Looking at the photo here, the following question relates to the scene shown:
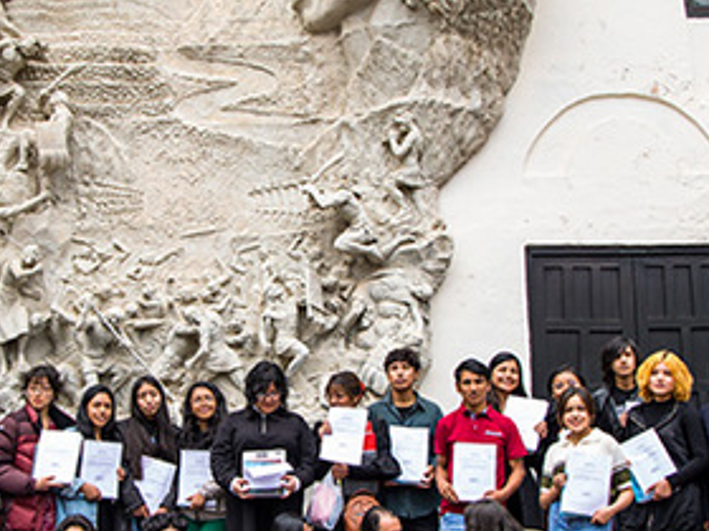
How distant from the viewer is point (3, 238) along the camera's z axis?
22.9ft

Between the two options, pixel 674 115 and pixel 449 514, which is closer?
pixel 449 514

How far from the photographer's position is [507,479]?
17.7ft

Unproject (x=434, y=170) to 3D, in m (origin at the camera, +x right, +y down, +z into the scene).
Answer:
(0.50, -0.60, 7.35)

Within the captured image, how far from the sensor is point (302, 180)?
7266mm

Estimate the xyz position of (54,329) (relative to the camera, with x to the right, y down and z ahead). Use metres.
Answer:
(-1.81, 0.39, 6.82)

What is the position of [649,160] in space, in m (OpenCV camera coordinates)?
(1.90, -0.68, 7.64)

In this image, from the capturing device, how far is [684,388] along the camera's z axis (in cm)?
542

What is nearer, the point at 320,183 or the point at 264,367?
the point at 264,367

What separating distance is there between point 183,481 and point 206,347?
4.69 feet

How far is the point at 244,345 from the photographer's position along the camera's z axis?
6.89 metres

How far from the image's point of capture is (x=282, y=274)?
704cm

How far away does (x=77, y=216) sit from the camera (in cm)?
718

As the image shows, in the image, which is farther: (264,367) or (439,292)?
(439,292)

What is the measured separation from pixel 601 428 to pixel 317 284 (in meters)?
2.11

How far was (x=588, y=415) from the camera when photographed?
5.11 m

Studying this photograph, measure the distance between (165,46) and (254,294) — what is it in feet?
5.84

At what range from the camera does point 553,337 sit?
7.37 metres

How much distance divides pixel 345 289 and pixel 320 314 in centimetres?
27

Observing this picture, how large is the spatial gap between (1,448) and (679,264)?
4.45 meters

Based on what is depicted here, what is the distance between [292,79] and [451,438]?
10.0 feet
